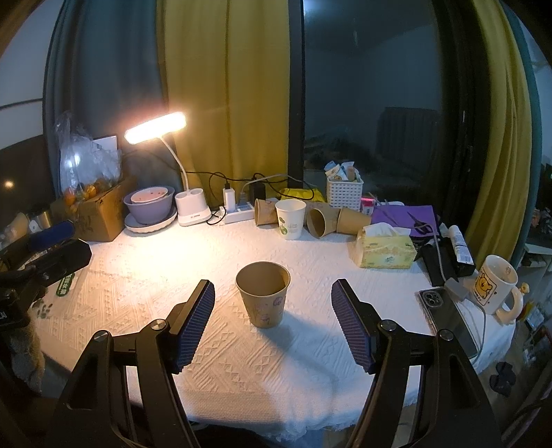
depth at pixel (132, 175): 60 centimetres
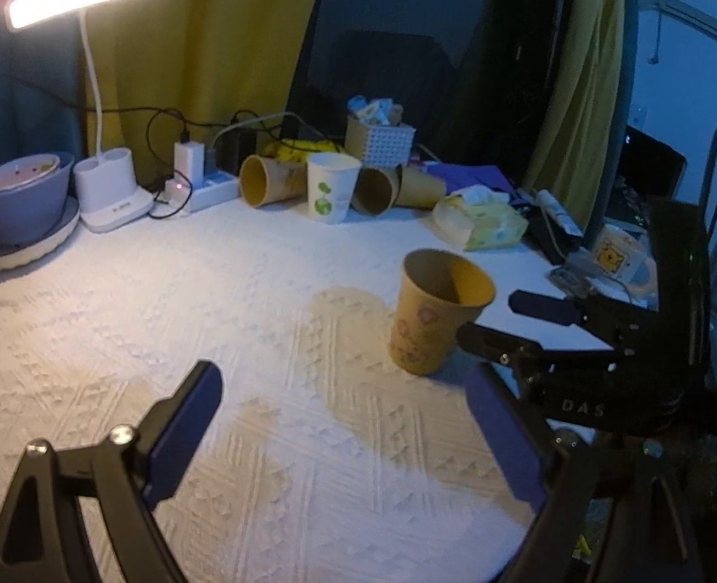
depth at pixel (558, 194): 99 centimetres
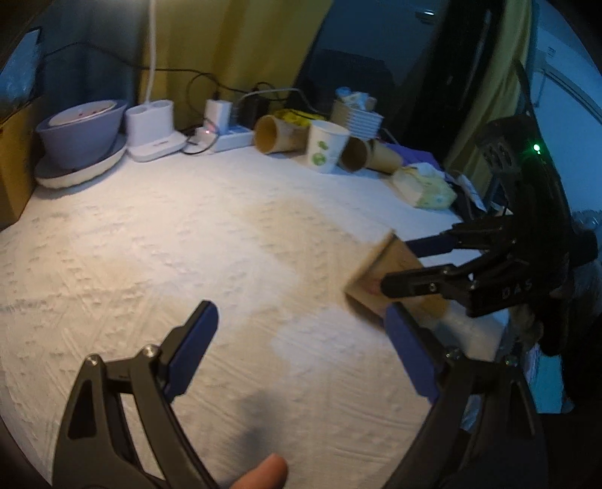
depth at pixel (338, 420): 12 centimetres
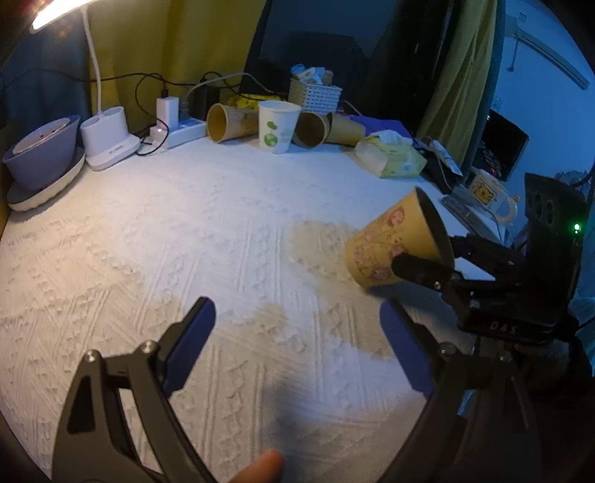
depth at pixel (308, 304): 18 centimetres
